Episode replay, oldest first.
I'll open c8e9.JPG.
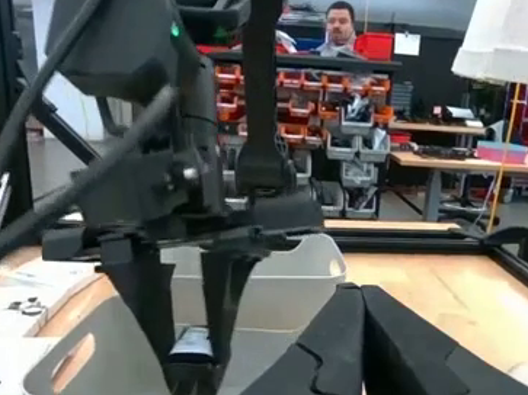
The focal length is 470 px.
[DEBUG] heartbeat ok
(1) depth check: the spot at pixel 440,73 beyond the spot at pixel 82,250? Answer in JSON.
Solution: {"value": true}
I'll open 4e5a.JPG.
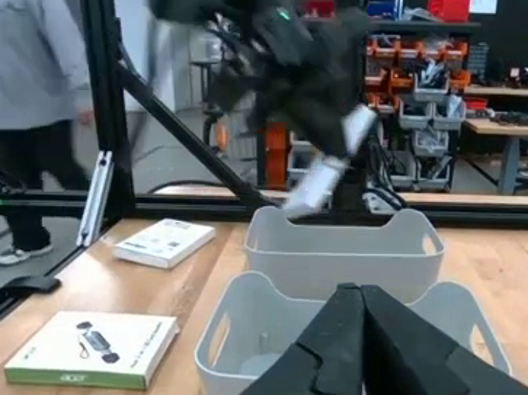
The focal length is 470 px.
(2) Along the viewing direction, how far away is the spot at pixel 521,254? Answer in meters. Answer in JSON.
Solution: {"value_m": 0.603}
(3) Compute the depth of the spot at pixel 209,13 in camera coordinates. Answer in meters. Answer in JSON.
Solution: {"value_m": 0.415}
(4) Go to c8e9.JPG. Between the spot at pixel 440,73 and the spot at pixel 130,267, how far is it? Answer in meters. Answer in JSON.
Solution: {"value_m": 3.837}
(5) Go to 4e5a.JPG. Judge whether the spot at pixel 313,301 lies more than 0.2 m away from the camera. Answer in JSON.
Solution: {"value": true}
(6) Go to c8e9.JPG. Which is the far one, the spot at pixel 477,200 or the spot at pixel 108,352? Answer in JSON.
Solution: {"value": "spot at pixel 477,200"}
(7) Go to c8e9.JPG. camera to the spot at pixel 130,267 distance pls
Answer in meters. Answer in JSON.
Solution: {"value_m": 0.289}
